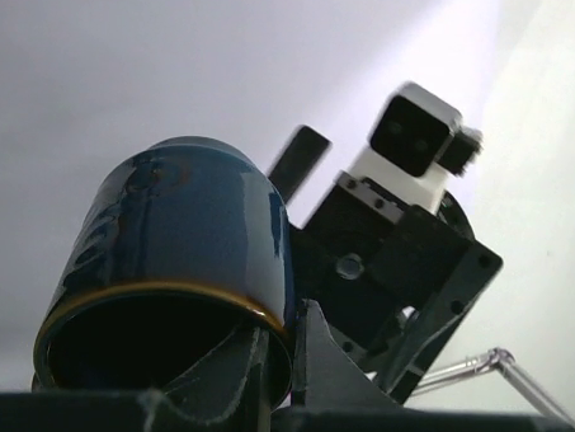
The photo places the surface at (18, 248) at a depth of 68 centimeters.
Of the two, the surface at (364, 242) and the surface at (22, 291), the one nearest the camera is the surface at (364, 242).
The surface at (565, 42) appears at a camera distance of 89 centimeters.
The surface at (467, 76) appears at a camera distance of 81 centimeters.
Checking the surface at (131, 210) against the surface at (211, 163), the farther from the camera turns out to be the surface at (211, 163).
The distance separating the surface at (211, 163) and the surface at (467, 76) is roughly 76 centimeters.
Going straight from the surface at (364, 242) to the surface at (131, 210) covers 19 centimeters.
